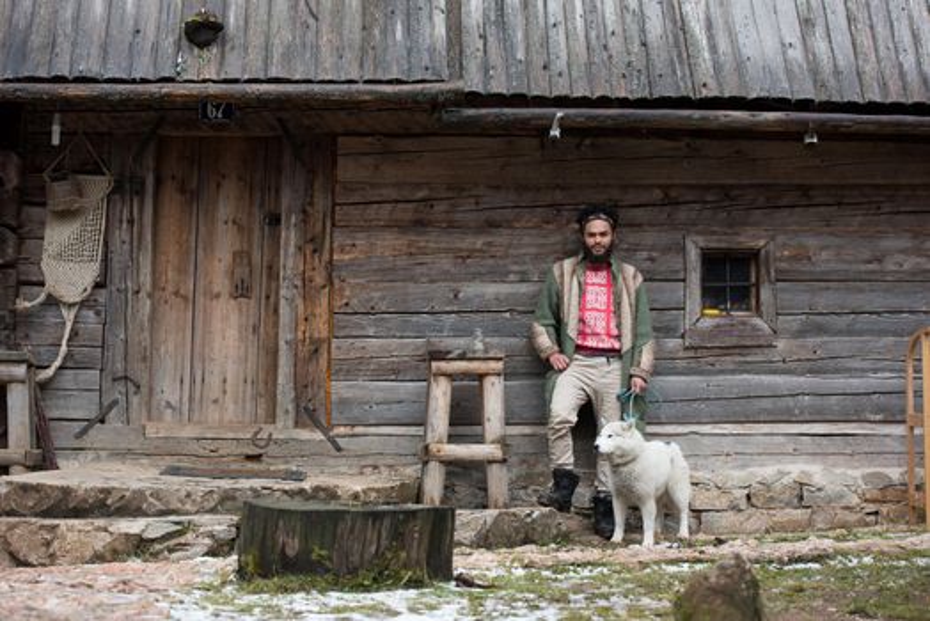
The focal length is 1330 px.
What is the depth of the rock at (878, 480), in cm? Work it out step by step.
Endpoints: (861, 480), (899, 477)
Actual size: about 28.1 cm
Size in the image = sqrt((899 - 861)^2 + (480 - 477)^2) = 38 px
Depth = focal length * actual size / size in the image = 1330 * 28.1 / 38 = 983.5 cm
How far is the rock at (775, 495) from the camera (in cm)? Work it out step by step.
Endpoints: (748, 494), (802, 492)
Actual size: about 38.3 cm
Size in the image = sqrt((802 - 748)^2 + (494 - 492)^2) = 54 px
Depth = focal length * actual size / size in the image = 1330 * 38.3 / 54 = 943.3 cm
